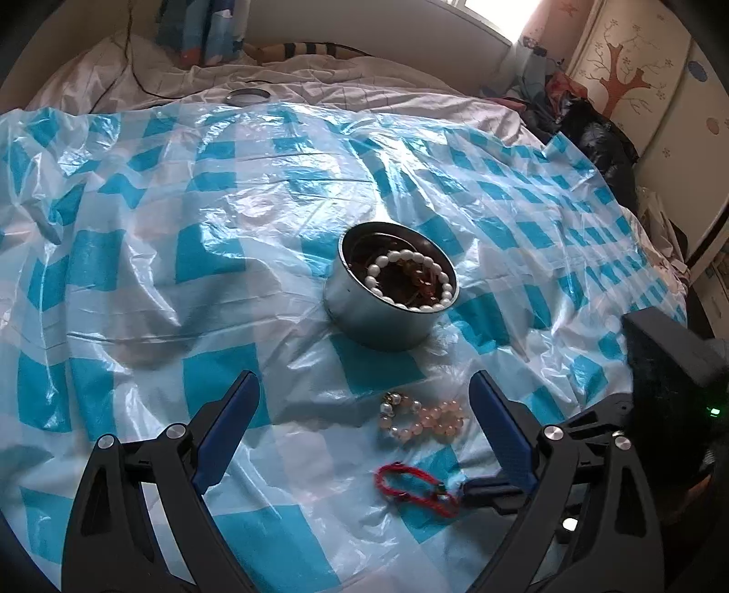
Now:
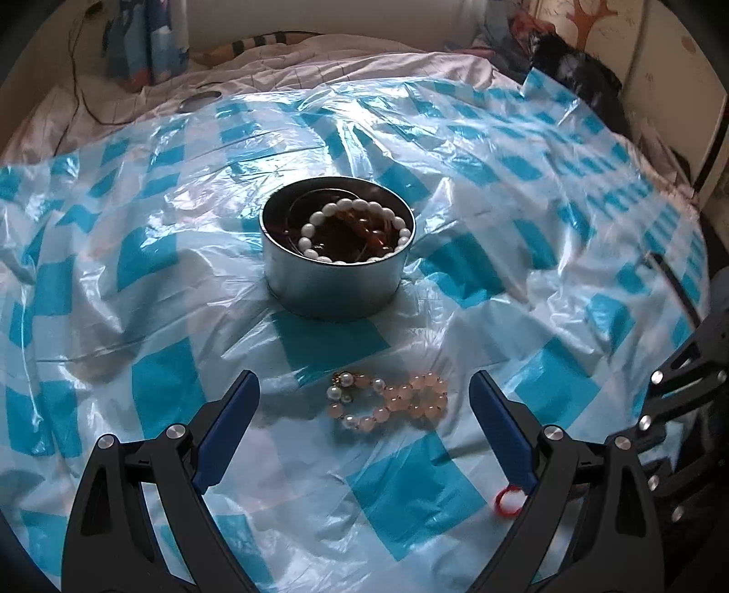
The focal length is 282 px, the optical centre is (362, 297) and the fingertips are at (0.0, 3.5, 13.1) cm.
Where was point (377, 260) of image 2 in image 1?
[430, 310]
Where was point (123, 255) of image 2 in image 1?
[182, 247]
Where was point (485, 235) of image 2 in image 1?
[502, 296]
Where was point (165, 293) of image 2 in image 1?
[229, 296]
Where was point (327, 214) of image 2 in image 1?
[391, 259]
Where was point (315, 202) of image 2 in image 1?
[377, 243]
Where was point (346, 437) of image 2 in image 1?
[387, 444]
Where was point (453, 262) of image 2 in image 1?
[475, 315]
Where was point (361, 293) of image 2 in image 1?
[409, 332]
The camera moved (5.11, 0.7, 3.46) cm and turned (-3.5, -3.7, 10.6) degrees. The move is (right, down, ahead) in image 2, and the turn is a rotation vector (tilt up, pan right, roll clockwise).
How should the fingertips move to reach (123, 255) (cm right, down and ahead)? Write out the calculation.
Match in image 1: (182, 247)
Lens distortion: too large to triangulate
Depth: about 16.0 cm
Right of the camera: about -18.8 cm
Down from the camera: about -3.3 cm
From the fingertips = (right, down, depth) - fingertips = (-18.8, -3.3, 16.0) - (0.0, 3.5, 13.1) = (-18.8, -6.8, 2.9) cm
Between the fingers? no
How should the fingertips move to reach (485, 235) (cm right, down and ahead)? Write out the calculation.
Match in image 1: (502, 296)
Lens distortion: too large to triangulate
Depth: about 21.1 cm
Right of the camera: about 10.0 cm
Down from the camera: about -5.0 cm
From the fingertips = (right, down, depth) - fingertips = (10.0, -5.0, 21.1) - (0.0, 3.5, 13.1) = (10.0, -8.5, 8.0) cm
Between the fingers? no
